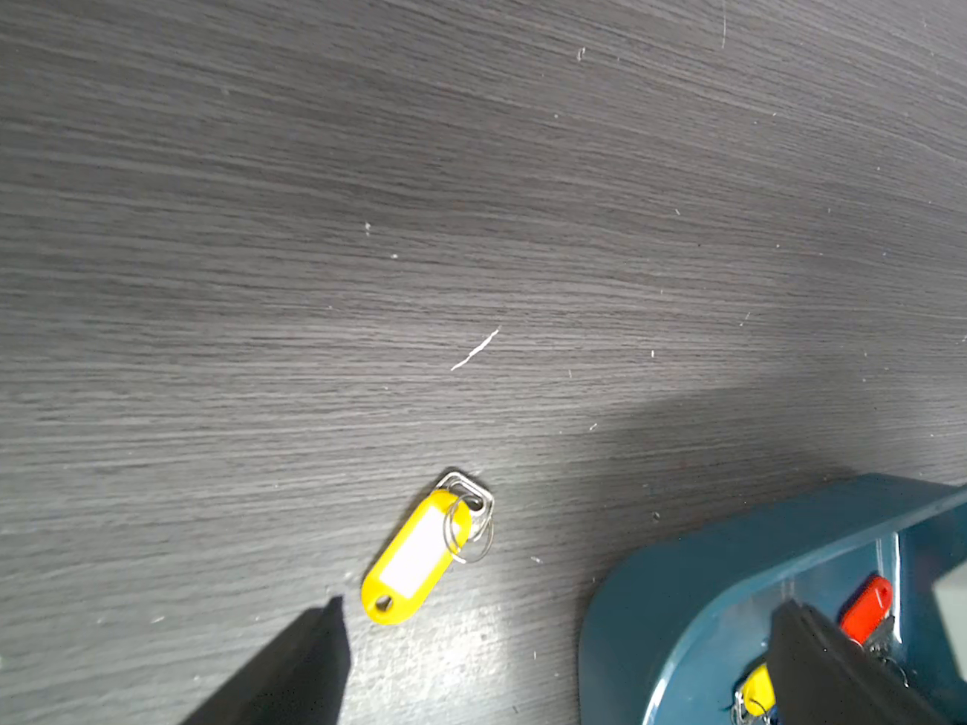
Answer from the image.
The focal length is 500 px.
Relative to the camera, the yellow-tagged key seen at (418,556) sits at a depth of 18.2 cm.
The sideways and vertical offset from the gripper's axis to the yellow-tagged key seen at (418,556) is 4.7 cm left and 5.5 cm down.
